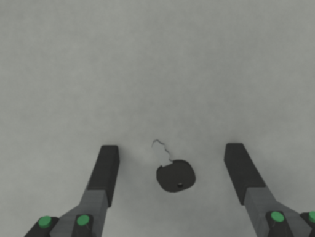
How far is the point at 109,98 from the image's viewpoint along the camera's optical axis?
129 mm

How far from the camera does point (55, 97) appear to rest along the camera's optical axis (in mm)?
128

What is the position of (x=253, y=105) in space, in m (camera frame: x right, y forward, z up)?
(0.053, 0.132, 0.007)

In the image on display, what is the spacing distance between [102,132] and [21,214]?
0.307ft

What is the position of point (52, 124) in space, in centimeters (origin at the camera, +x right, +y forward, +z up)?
(-5.9, 13.6, -0.4)

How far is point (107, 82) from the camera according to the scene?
124 mm

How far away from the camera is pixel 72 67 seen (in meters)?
0.12

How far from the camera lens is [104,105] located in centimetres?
13.1

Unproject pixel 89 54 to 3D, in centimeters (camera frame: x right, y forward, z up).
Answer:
(-3.3, 11.7, 3.1)

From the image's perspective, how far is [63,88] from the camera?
0.13 meters

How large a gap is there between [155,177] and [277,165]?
7.8cm

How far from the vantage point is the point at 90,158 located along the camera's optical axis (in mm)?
148

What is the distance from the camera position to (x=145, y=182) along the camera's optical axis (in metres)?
0.16

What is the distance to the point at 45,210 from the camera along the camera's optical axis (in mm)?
170
